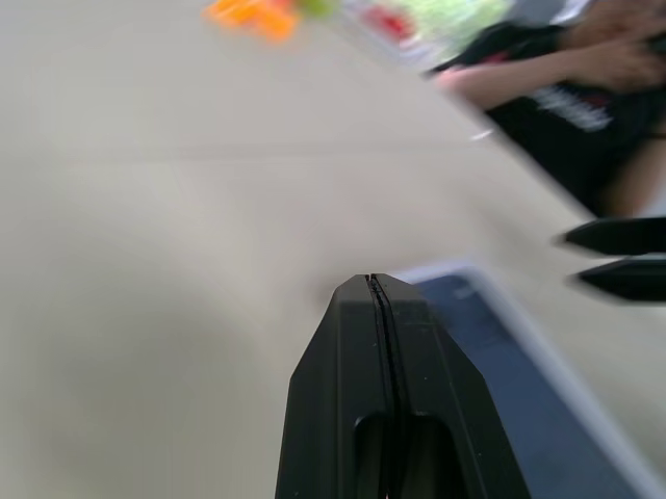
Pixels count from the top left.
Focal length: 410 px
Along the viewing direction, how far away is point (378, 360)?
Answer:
0.065 meters
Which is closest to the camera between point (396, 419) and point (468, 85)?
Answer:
Point (396, 419)
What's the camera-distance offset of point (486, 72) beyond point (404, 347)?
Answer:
0.809 meters
